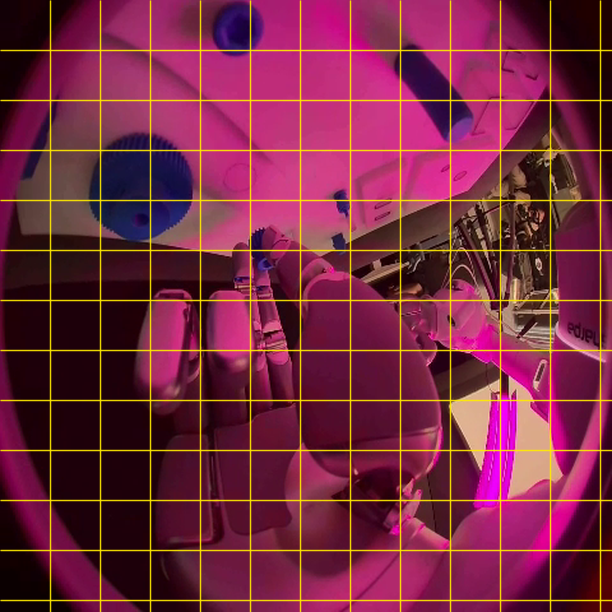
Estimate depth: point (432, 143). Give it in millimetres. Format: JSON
{"result_mm": 102}
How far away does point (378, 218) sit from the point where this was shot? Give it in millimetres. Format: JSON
{"result_mm": 218}
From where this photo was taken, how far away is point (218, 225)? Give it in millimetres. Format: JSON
{"result_mm": 134}
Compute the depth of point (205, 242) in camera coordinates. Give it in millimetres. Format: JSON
{"result_mm": 150}
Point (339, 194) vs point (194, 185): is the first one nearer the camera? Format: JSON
{"result": false}
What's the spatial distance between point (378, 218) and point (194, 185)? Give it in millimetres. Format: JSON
{"result_mm": 224}
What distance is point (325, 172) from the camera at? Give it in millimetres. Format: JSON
{"result_mm": 121}
